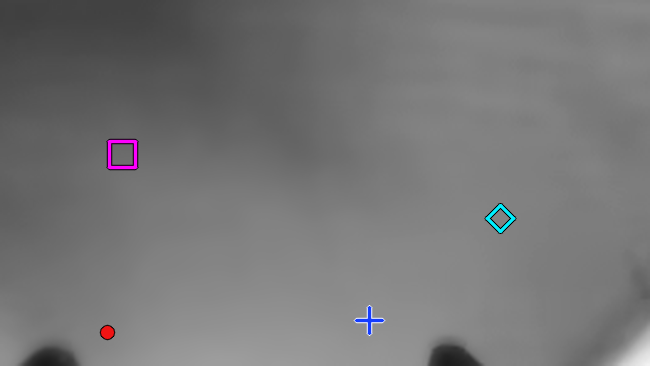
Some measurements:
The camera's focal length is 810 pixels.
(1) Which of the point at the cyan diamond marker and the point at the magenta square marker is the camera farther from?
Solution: Between the point at the cyan diamond marker and the point at the magenta square marker, the one lying at greater depth is the point at the cyan diamond marker.
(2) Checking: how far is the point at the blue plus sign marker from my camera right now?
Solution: Seen from the camera, the point at the blue plus sign marker lies at a depth of 19.6 cm.
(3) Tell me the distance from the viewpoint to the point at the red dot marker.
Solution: The point at the red dot marker appears at a camera distance of 17.8 cm.
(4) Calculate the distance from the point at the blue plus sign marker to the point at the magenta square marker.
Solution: The distance of the point at the blue plus sign marker from the point at the magenta square marker is about 7.0 cm.
